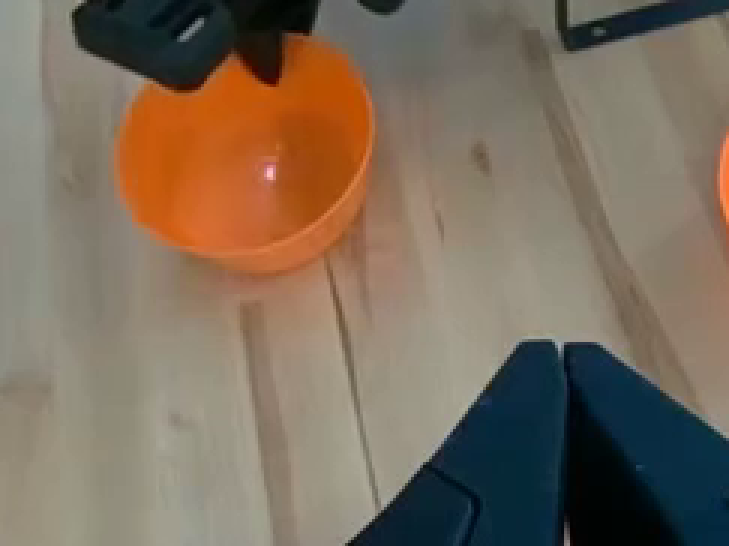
Find the distance between point (670, 373) and the camera. A rough figure will do. Write numbers in words. Sixteen inches
Give me the direct distance from point (670, 373) to point (664, 157). A rough figure will do. Write numbers in words. Four inches
what is distance between point (610, 190) and point (592, 331)
A rough figure will do. Write numbers in words. Three inches
What is the depth value of point (592, 331)? A rough figure will do. Write numbers in words. Seventeen inches
Not the pixel distance, the real one: how far is point (370, 151) from point (310, 412)? A rough figure will do. Write numbers in words. Five inches
